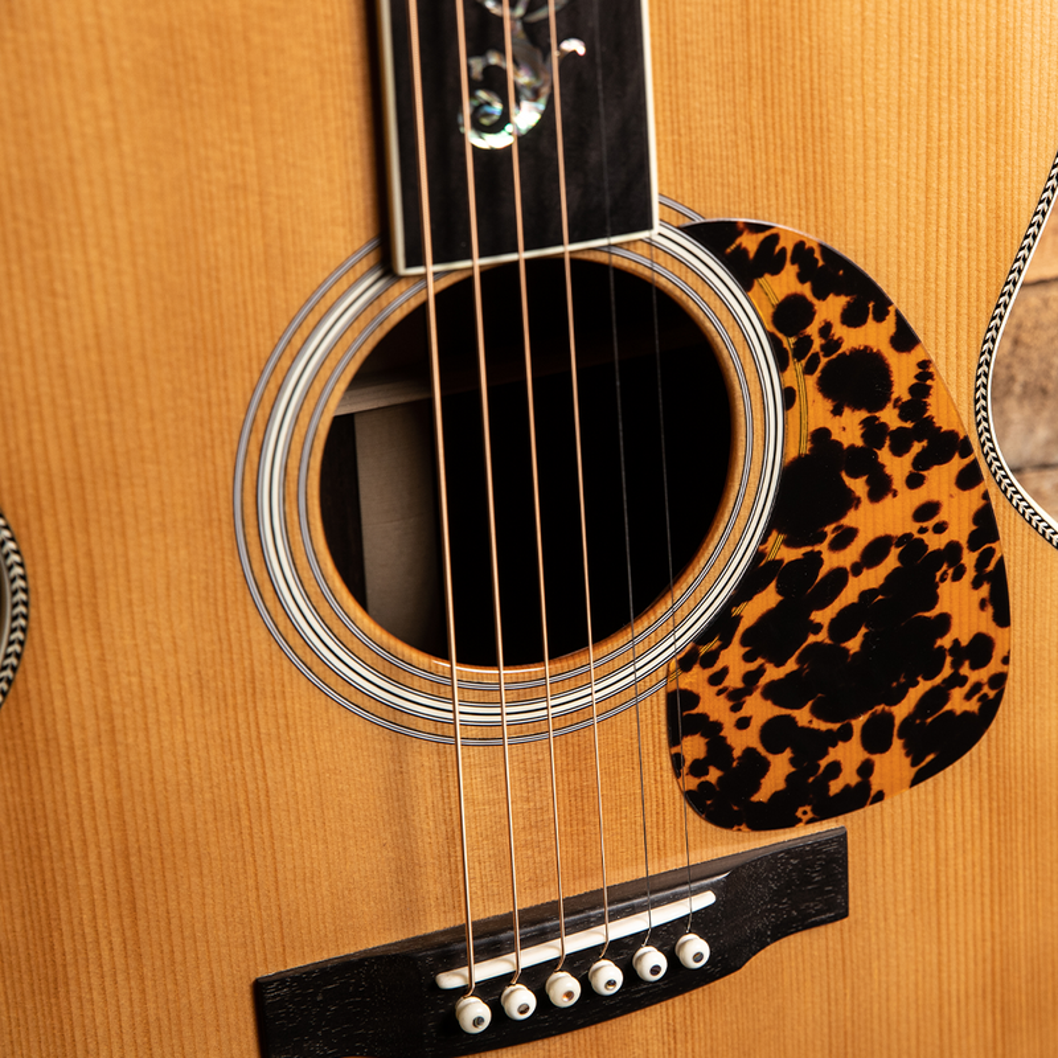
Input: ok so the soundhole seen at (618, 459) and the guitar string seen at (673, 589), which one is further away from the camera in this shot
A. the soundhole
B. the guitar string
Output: A
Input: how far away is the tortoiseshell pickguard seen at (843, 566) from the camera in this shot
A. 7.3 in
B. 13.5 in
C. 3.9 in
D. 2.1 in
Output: B
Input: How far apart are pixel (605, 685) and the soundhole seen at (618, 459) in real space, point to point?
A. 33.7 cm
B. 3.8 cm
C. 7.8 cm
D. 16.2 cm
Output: C
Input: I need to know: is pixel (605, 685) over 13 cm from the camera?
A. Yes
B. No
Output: A
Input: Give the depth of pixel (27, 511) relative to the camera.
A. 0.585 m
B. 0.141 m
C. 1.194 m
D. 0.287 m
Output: D
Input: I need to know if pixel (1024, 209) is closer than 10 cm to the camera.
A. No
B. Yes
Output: A
